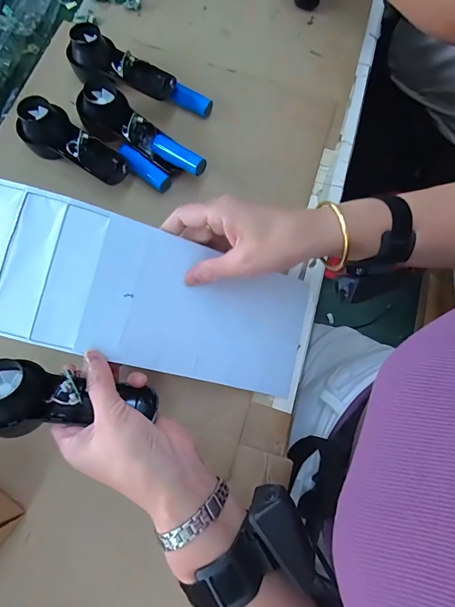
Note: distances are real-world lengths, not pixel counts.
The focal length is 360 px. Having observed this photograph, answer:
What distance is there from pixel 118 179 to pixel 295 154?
0.228m

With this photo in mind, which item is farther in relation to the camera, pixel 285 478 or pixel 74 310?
pixel 285 478

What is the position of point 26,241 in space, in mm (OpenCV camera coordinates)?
(-173, -53, 308)

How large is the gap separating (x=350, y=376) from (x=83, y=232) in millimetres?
346

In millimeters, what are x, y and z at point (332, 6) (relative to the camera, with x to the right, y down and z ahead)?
(160, -453, 547)

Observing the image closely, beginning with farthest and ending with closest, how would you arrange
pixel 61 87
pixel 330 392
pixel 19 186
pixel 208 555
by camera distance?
pixel 61 87
pixel 330 392
pixel 19 186
pixel 208 555

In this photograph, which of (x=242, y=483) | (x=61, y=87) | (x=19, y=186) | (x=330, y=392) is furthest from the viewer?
(x=61, y=87)

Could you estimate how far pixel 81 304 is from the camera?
0.317 metres

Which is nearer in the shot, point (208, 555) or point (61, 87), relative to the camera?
point (208, 555)

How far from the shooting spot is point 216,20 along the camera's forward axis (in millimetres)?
543

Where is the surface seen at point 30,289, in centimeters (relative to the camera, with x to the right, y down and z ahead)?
(-16.8, -1.2, 30.7)

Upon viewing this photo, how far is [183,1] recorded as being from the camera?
1.800 feet

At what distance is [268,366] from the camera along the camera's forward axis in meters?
0.380

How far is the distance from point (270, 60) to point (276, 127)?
131 mm

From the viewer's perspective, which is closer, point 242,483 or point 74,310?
point 74,310

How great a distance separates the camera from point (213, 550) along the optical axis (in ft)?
0.831

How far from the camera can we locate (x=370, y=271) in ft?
1.171

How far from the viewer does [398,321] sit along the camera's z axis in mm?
1176

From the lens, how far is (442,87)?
607mm

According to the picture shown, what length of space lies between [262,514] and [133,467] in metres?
0.098

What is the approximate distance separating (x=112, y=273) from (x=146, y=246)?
0.130 feet

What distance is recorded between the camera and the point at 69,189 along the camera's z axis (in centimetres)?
45.7

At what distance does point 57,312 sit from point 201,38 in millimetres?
464
